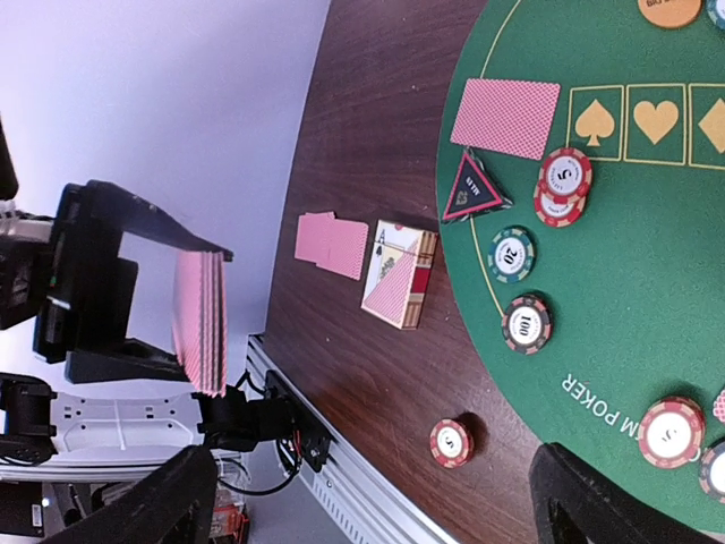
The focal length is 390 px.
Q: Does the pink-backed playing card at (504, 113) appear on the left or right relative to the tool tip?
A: right
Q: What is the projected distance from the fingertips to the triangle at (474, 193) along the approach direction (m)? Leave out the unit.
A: 0.232
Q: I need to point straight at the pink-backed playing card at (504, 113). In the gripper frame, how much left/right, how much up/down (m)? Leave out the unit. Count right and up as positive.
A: 0.109, 0.090
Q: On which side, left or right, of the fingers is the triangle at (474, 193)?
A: right
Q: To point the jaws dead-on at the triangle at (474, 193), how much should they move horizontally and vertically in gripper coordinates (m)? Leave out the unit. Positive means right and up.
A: 0.082, 0.024
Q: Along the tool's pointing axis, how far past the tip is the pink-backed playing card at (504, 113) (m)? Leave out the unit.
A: 0.248
